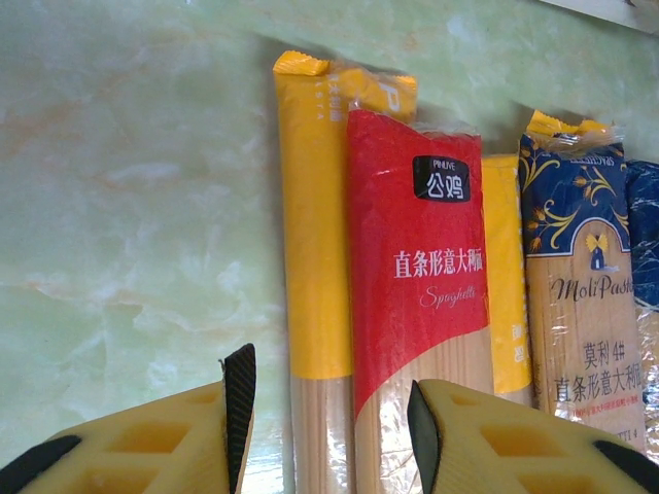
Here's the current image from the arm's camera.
Give the vector from the gripper fingertips to the yellow pack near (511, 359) in cm, in the camera frame with x right, y up, z forward. (10.2, -3.5, 13.4)
